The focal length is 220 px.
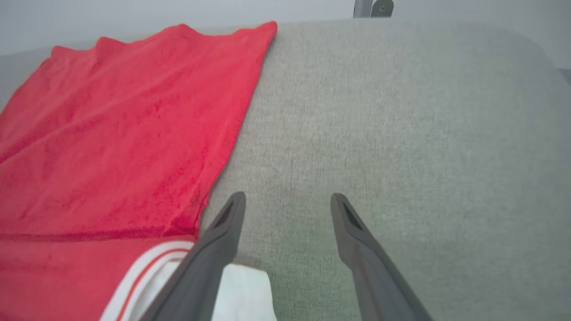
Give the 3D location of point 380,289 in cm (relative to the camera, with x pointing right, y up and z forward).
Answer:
(2.9, -4.0, 6.6)

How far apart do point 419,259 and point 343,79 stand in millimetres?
189

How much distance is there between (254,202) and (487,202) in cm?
19.3

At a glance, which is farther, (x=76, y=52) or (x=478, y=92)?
(x=76, y=52)

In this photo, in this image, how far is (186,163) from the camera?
20.9 centimetres

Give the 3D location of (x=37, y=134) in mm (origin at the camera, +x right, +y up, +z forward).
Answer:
(-294, 30, 248)

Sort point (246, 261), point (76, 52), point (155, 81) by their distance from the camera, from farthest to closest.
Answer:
point (76, 52)
point (155, 81)
point (246, 261)

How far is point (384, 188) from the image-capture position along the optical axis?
0.187 metres

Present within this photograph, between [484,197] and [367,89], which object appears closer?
[484,197]

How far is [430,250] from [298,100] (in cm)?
17.8

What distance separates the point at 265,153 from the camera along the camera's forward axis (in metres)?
0.209

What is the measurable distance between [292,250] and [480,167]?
0.178 meters

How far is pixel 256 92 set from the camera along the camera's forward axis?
24.6 centimetres

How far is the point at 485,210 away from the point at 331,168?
0.127 metres

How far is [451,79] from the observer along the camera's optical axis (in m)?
0.237

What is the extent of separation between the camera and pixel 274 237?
0.580 feet

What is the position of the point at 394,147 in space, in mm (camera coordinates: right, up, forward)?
(101, 11, 203)

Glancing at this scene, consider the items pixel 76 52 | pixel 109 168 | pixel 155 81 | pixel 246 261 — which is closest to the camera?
pixel 246 261

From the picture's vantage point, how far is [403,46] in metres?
0.268

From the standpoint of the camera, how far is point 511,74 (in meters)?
0.231

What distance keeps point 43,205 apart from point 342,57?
0.355 meters

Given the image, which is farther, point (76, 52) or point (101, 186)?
point (76, 52)

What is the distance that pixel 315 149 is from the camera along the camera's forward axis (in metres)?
0.207
